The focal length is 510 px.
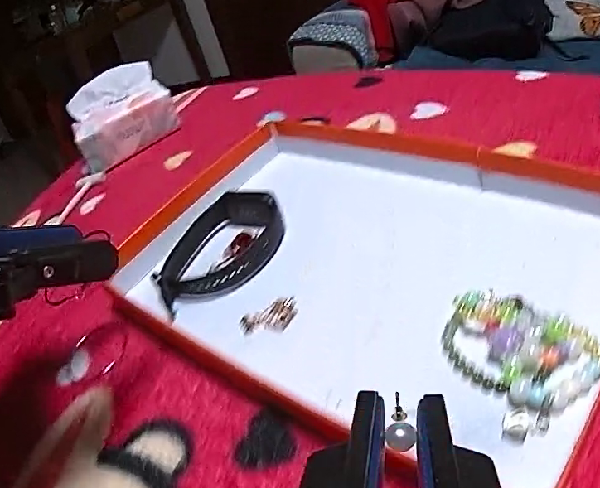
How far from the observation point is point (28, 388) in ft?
1.01

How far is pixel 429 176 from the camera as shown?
0.33 m

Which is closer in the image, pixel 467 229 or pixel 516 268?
pixel 516 268

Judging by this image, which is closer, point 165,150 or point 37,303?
point 37,303

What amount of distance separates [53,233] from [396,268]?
0.19 metres

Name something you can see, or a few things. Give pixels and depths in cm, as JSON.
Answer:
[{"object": "pearl stud earring", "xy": [400, 435], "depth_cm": 11.8}]

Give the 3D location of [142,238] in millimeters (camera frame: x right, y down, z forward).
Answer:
(-112, -5, 350)

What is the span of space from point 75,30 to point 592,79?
2261mm

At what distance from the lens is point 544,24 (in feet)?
3.98

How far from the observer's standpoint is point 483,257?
0.873 feet

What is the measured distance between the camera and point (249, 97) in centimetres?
59.5

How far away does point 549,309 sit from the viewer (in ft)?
0.74

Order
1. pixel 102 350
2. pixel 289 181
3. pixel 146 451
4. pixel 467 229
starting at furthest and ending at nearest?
pixel 289 181
pixel 102 350
pixel 467 229
pixel 146 451

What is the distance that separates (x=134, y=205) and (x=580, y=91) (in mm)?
415

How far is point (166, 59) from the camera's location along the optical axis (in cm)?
281.2

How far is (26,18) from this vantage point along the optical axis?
12.425ft

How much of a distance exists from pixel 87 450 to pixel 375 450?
217 mm

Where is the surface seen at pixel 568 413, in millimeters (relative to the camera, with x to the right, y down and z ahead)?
(109, 71, 182)
